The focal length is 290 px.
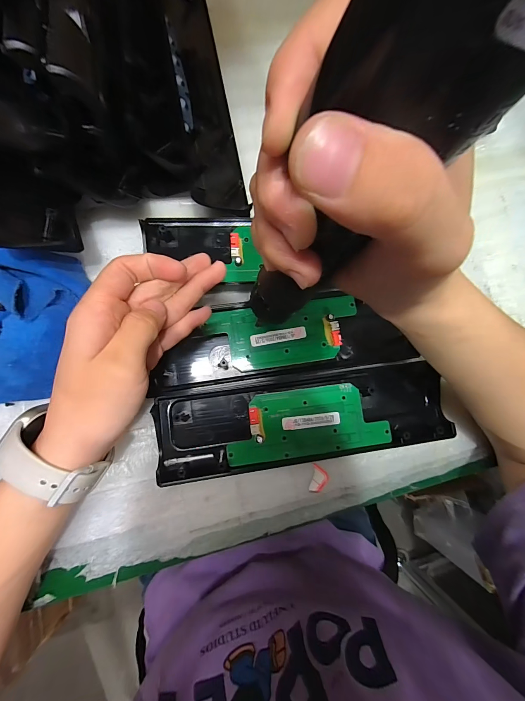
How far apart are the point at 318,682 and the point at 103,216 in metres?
0.386

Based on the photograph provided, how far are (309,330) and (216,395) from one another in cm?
9.9

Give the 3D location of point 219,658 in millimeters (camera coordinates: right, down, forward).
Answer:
(-31, 224, 213)

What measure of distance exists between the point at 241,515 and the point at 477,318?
22.2 cm

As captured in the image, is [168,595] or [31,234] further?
[168,595]

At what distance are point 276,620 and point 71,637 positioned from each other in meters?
1.045

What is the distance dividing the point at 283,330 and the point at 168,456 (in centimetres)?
14.1

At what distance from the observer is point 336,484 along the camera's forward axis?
25.4 cm

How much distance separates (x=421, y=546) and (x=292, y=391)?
105.6 centimetres

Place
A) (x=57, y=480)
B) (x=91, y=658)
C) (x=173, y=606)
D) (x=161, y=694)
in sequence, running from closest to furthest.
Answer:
1. (x=57, y=480)
2. (x=161, y=694)
3. (x=173, y=606)
4. (x=91, y=658)

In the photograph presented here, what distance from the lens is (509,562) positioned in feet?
0.665

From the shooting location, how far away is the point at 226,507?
0.244m

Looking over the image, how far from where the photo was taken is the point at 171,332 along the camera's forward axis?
0.672ft

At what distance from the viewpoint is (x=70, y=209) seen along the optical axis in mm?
218

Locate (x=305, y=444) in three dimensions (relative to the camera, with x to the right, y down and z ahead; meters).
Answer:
(0.036, 0.078, 0.243)

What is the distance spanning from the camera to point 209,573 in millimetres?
326

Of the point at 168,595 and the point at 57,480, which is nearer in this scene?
the point at 57,480

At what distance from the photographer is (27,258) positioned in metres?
0.223

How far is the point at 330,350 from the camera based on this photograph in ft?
0.842

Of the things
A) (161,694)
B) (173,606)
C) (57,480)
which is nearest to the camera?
(57,480)

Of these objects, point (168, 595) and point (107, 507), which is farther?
point (168, 595)

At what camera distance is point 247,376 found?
254mm

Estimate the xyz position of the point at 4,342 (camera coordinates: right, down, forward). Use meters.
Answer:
(-0.212, -0.007, 0.239)
